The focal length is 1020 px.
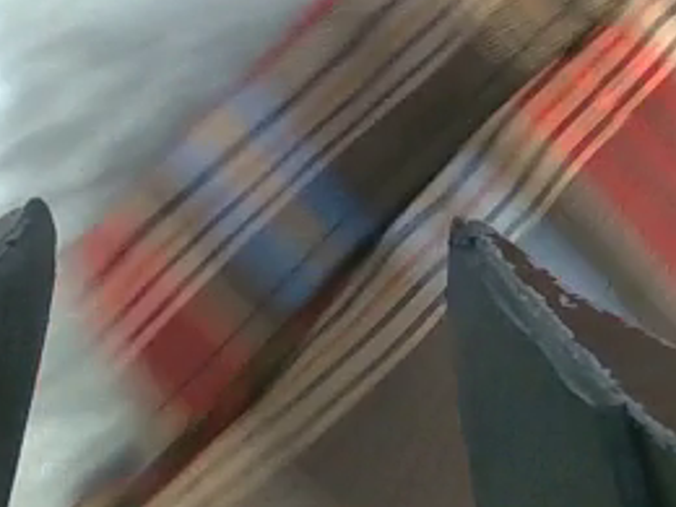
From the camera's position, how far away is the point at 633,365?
95mm

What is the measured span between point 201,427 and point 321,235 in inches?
1.64

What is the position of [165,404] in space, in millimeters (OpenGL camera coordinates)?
(-33, -28, -197)

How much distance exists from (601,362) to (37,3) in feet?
0.416

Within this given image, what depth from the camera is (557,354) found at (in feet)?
0.318

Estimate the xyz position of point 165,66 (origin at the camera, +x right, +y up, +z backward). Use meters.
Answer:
(-0.033, 0.036, -0.190)

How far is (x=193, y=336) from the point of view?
0.194 m

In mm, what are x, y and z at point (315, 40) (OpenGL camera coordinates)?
(-4, 40, -189)

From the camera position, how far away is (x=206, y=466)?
0.181m

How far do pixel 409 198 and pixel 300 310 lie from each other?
0.029 m

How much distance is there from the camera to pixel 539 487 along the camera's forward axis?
10.3cm

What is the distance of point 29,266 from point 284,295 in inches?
2.41

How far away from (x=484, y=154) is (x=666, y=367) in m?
0.091

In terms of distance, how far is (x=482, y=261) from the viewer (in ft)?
0.429

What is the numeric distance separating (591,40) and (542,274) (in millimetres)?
77

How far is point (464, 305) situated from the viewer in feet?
0.469

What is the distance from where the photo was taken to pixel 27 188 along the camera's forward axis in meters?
0.189

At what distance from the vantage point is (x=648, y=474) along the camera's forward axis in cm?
7.2
